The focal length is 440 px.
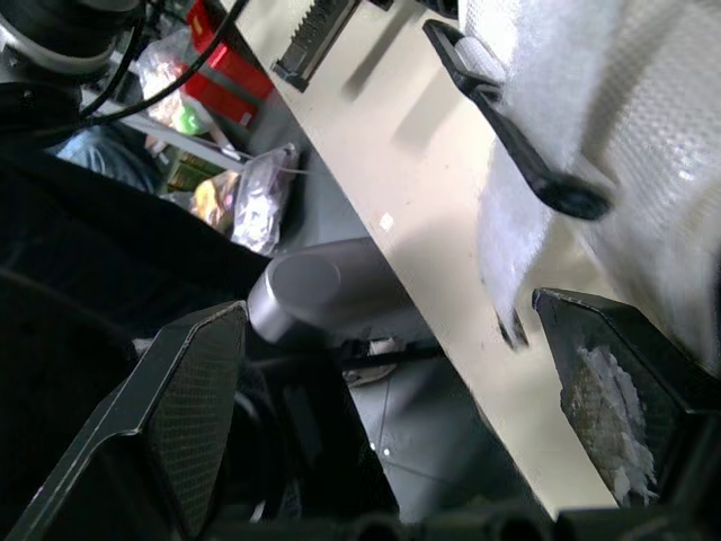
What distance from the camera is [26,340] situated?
0.170m

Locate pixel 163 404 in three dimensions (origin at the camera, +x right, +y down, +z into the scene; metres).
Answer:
(-0.029, 0.019, 0.064)

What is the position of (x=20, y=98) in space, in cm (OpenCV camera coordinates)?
(-18.3, -9.4, 23.2)

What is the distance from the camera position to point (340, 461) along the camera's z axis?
279 mm

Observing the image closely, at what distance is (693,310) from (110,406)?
0.308 feet

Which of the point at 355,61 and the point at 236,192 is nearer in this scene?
the point at 355,61

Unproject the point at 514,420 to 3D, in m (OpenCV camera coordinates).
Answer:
(0.044, 0.043, 0.128)

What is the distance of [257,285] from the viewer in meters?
0.375

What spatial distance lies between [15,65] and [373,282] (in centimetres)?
26.7

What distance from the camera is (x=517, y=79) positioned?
7.5 centimetres

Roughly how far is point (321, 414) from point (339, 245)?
15.7 cm

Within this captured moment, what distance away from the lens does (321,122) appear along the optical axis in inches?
8.62

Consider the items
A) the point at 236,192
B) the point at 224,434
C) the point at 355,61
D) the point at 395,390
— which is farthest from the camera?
the point at 236,192

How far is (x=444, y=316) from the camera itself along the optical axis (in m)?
0.153

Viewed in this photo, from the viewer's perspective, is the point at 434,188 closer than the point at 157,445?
No

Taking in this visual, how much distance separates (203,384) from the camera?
7.8cm

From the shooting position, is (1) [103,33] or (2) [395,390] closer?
(1) [103,33]

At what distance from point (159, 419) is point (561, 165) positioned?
0.071 meters

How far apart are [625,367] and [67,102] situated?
30.1 centimetres

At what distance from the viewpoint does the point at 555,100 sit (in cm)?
7.0

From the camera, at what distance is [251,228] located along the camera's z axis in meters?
1.254

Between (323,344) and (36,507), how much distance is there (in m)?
0.310

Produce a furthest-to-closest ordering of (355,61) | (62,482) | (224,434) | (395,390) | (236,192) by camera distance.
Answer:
1. (236,192)
2. (395,390)
3. (355,61)
4. (224,434)
5. (62,482)
